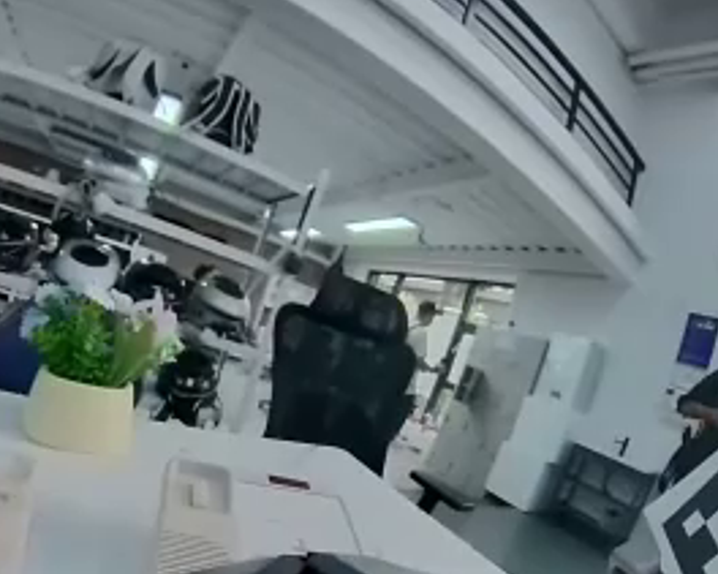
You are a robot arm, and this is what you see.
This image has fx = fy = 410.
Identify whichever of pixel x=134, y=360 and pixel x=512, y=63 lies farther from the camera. pixel x=512, y=63
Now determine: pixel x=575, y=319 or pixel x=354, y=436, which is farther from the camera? pixel x=575, y=319
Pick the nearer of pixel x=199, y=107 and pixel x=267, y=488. pixel x=267, y=488
